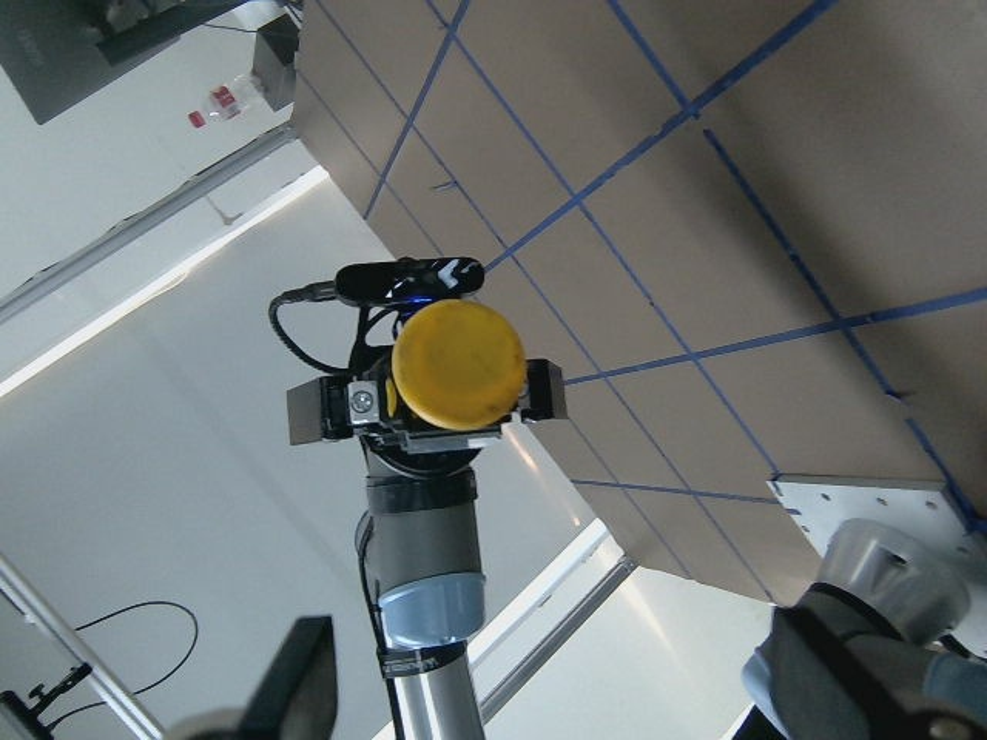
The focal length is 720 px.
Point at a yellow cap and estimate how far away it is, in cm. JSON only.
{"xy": [457, 361], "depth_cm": 30.0}
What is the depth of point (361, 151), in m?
1.265
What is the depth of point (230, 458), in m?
2.431
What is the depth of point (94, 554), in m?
2.303
